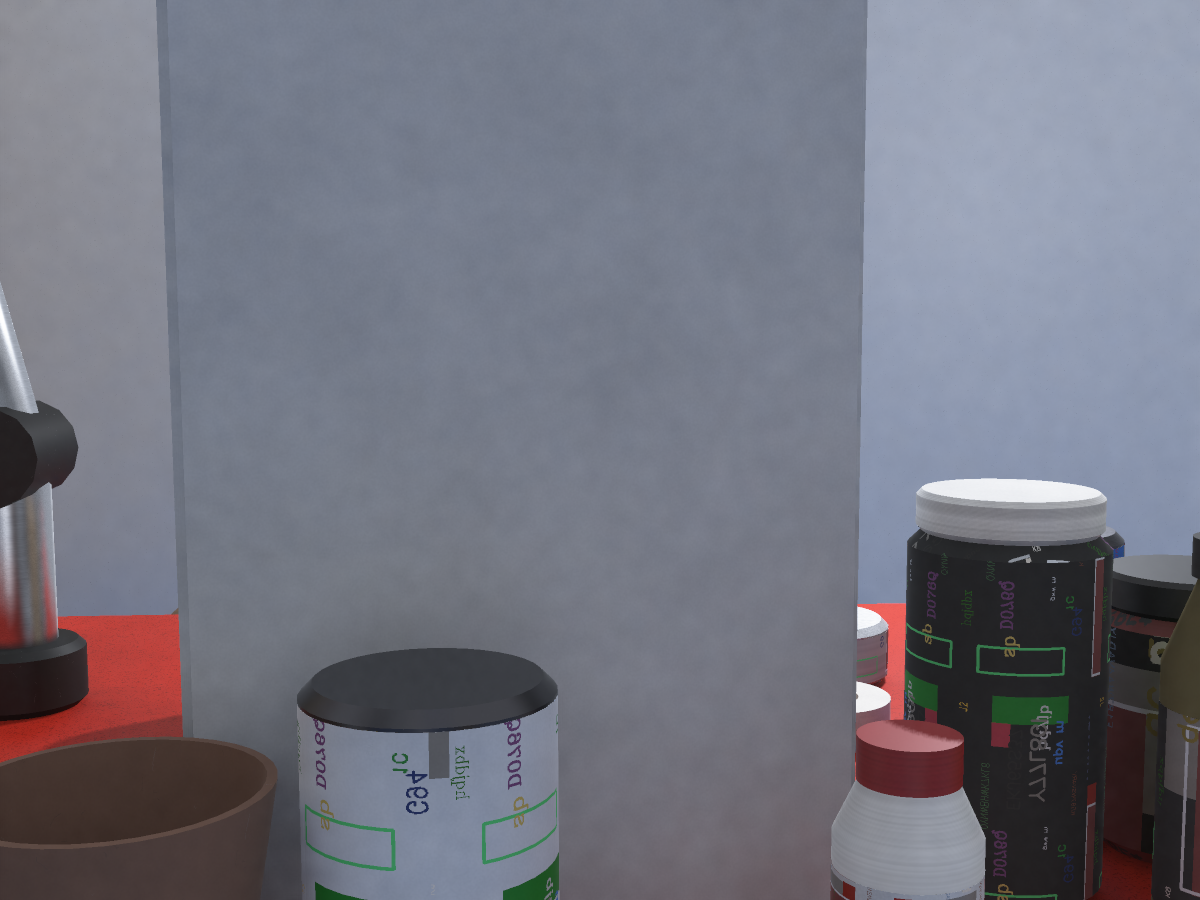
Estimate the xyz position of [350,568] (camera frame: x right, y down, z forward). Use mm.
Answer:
(-79, 38, 453)

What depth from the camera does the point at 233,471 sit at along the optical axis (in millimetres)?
440

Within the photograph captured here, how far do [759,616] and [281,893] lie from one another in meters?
0.182

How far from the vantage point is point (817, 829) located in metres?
0.506

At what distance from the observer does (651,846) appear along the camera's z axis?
1.608ft

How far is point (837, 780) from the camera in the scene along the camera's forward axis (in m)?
0.506

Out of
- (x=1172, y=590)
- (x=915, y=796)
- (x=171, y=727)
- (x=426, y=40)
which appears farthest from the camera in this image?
(x=171, y=727)

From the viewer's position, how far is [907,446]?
3.852m

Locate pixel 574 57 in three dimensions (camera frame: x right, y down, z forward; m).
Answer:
(-0.008, -0.125, 0.454)

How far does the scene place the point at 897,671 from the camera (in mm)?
829

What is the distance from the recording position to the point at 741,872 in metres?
0.500

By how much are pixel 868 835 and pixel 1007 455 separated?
3545mm

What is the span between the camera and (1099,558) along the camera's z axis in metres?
0.490

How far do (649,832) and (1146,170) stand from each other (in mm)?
3537

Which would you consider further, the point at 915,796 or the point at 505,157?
the point at 505,157

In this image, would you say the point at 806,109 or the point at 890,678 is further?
the point at 890,678

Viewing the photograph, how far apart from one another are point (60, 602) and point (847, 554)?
14.514 feet
